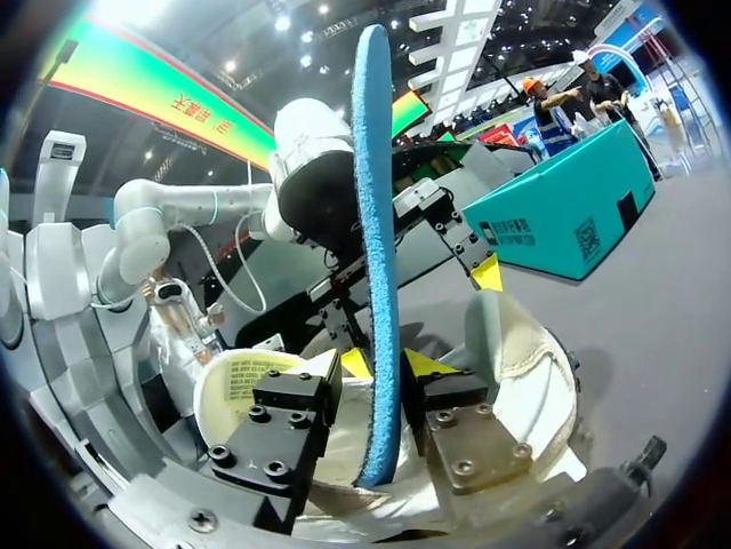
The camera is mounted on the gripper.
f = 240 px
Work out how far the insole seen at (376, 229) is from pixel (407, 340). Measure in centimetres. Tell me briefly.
Close to 36.7 centimeters.

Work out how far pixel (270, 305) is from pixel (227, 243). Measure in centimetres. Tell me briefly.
Close to 269.6 centimeters.

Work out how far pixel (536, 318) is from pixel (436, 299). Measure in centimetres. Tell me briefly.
Close to 30.5 centimeters.

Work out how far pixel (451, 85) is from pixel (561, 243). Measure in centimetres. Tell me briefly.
Close to 837.5 centimeters.

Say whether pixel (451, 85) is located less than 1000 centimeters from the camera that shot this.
Yep.

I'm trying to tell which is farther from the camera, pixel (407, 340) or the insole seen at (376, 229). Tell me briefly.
Probably pixel (407, 340).

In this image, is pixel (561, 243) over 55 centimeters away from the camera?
Nope.

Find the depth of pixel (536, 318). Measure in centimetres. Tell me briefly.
22.7 centimeters from the camera.

